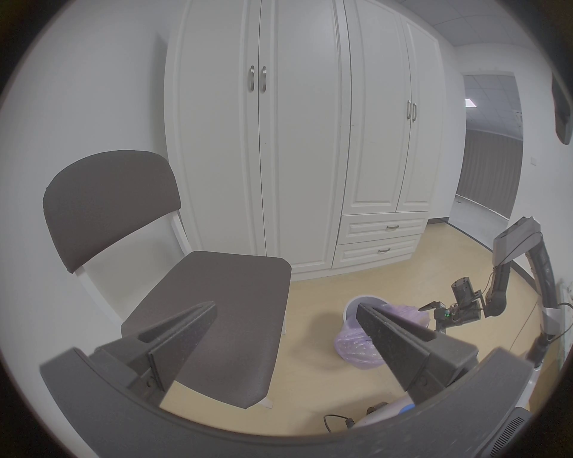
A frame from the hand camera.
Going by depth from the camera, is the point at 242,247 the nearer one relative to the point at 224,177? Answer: No
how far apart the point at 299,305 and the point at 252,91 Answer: 1034 millimetres
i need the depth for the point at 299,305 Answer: 804 millimetres
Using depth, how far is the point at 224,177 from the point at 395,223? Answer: 1018 millimetres
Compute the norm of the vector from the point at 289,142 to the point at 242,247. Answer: 545 millimetres
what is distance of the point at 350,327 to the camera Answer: 445 millimetres
